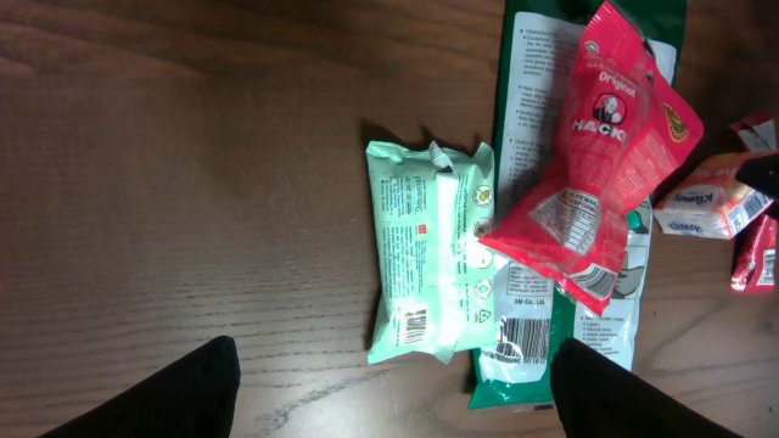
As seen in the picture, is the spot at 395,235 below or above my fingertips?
Above.

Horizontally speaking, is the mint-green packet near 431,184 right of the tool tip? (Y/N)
Y.

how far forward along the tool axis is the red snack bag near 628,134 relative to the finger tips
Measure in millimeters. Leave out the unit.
142

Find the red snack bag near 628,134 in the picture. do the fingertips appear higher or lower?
Lower.

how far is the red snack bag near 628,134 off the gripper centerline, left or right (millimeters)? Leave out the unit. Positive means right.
129

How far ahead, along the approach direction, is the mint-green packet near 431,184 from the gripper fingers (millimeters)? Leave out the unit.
136

